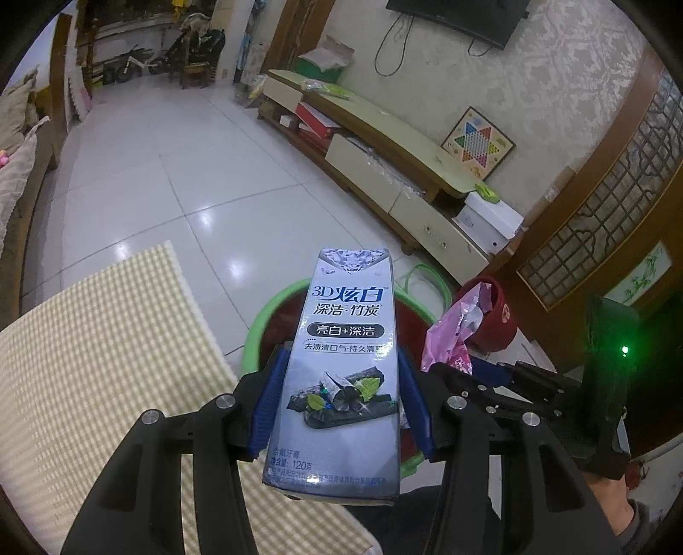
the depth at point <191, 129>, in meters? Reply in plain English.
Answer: From the viewpoint of this photo, point <191, 129> is 1.272 m away.
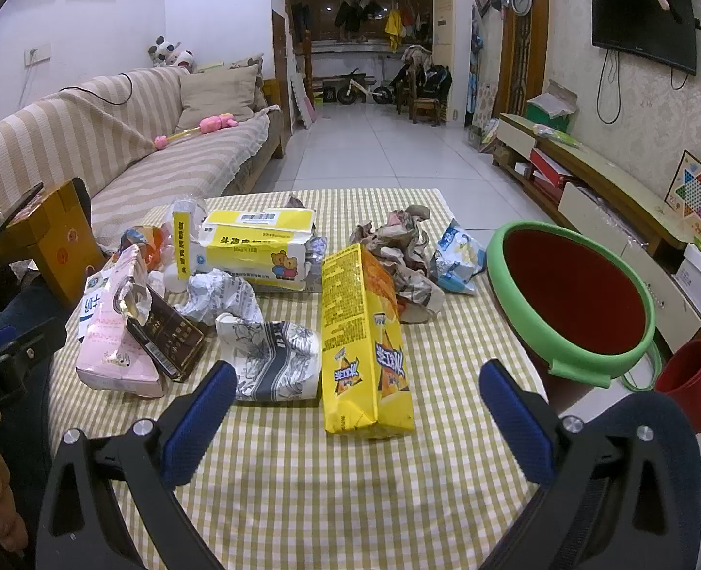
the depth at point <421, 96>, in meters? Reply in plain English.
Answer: From the viewpoint of this photo, point <421, 96> is 2.595 m away.
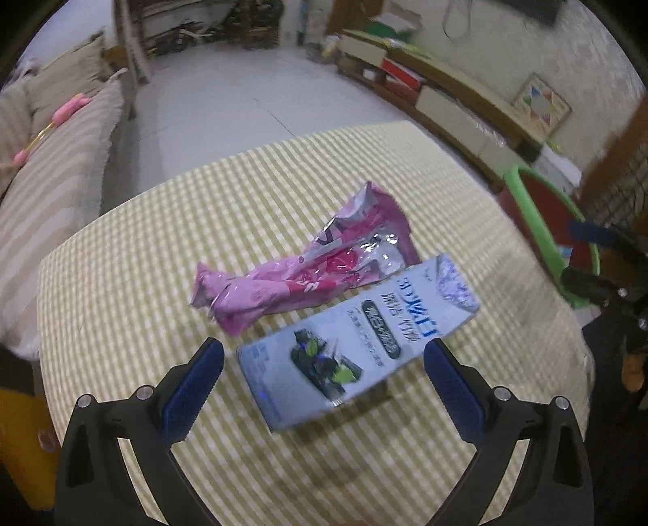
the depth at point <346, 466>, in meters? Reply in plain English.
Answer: From the viewpoint of this photo, point <346, 466> is 0.123 m away.
